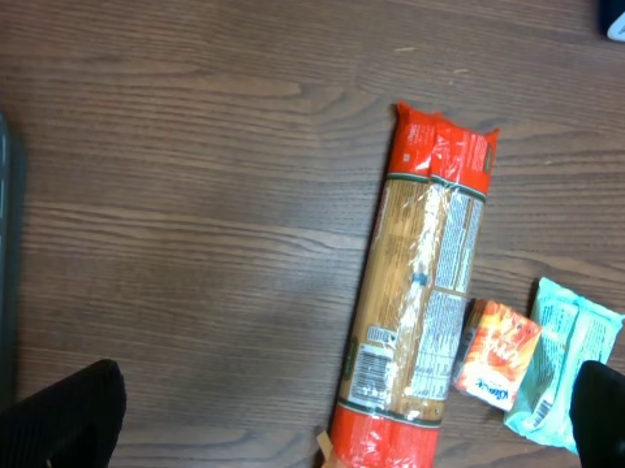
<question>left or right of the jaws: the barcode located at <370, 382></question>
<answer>I'd say right.</answer>
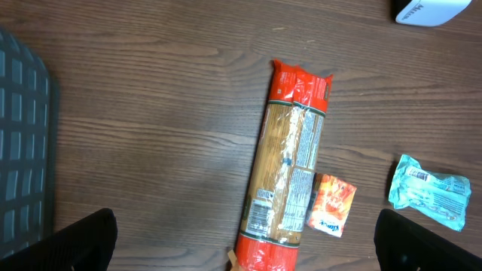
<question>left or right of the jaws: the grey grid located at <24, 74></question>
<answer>I'd say left.</answer>
